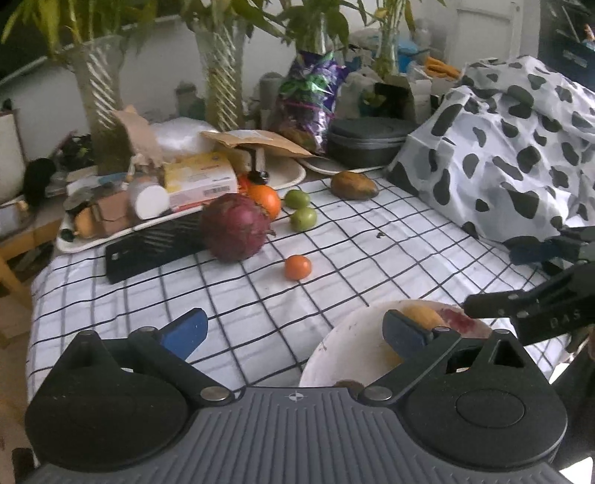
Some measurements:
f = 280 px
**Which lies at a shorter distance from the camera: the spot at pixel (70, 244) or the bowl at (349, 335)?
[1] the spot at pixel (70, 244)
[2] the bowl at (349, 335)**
2

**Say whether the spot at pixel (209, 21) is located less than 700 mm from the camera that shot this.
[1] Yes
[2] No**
1

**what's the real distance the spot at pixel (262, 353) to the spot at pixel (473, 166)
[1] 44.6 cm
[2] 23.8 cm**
1

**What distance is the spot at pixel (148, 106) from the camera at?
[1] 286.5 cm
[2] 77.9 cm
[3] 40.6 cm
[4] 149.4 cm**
2

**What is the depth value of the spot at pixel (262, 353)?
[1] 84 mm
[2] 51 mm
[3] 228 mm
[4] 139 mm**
3

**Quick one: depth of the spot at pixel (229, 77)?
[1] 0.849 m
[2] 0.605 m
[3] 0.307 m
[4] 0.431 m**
4

